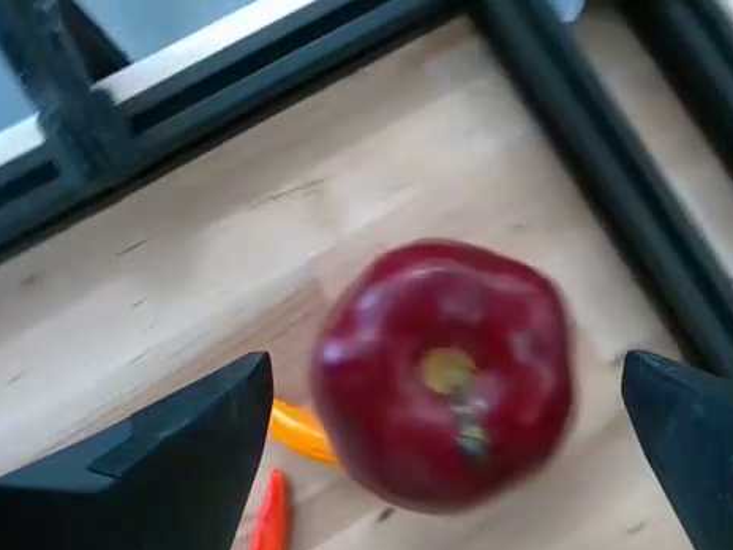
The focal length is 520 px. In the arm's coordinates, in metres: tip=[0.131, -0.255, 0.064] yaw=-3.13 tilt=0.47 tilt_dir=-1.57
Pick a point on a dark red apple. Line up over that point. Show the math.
Dark red apple: at (444, 372)
Spot straight below the gripper: (459, 373)
Offset right in the image ≈ -0.003 m
Offset up in the image ≈ 0.000 m
Image right, in the arm's axes = (cos(yaw), sin(yaw)) = (cos(-3.13), sin(-3.13)) = (-1.000, -0.012)
Image up, in the arm's axes = (-sin(yaw), cos(yaw)) = (0.012, -1.000)
Move = offset right × image right + offset up × image up = -0.003 × (-1.000, -0.012) + 0.000 × (0.012, -1.000) = (0.003, 0.000) m
Target = tip + move = (0.131, -0.255) + (0.003, 0.000) = (0.134, -0.255) m
Length of the move = √(0.003² + 0.000²) = 0.003 m
Lined up to begin with (within 0.02 m)? 0.003 < 0.02, so yes
